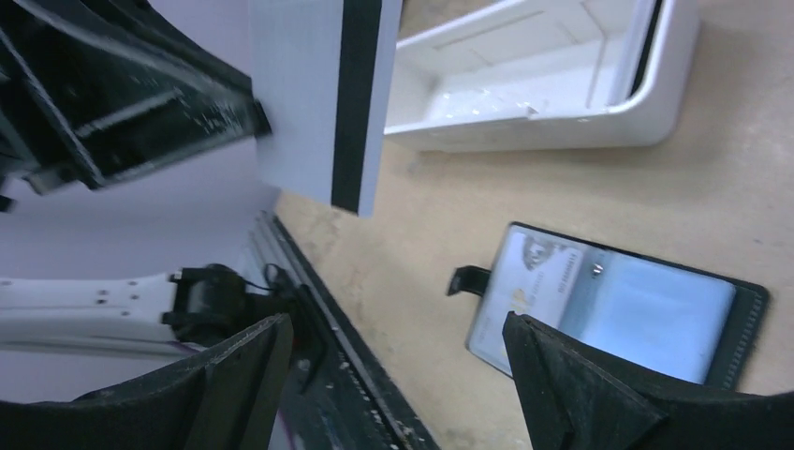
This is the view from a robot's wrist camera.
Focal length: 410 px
- Tell me if the silvery credit card located at (538, 260) is further right than the fingers.
- yes
- How far should the end effector advance along its axis to be level with the silvery credit card located at (538, 260)?
- 8.6 cm
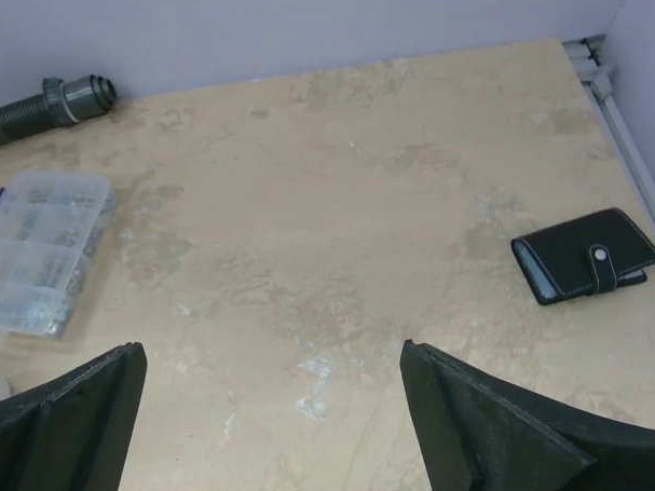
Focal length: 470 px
- Tell me if the card holder located at (584, 257) is further right than the fingers.
- yes
- How far should the end effector advance along its axis to be level with the card holder located at (584, 257)?
- 21.7 cm
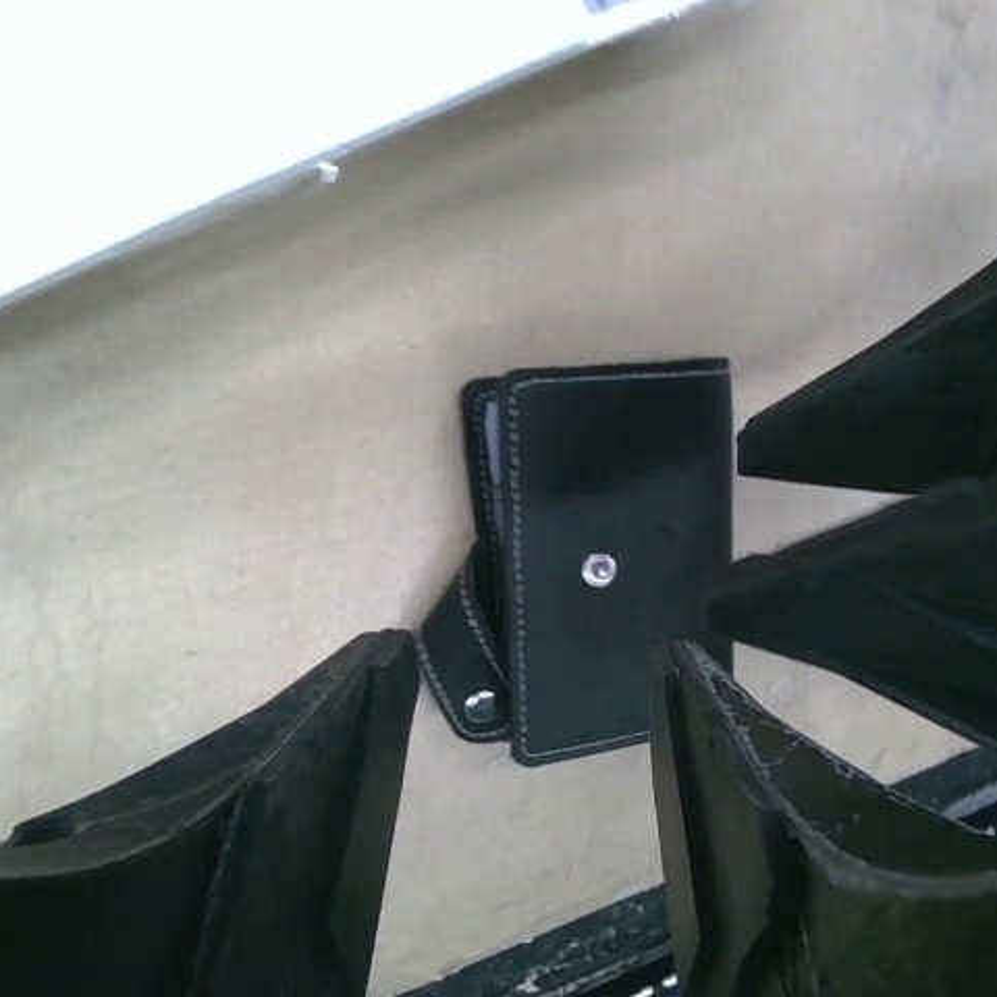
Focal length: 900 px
- Tell me if the card holder located at (597, 441) is further right than the fingers.
- yes
- How far should the end effector advance along its axis to be level with the card holder located at (597, 441)?
- 8.3 cm
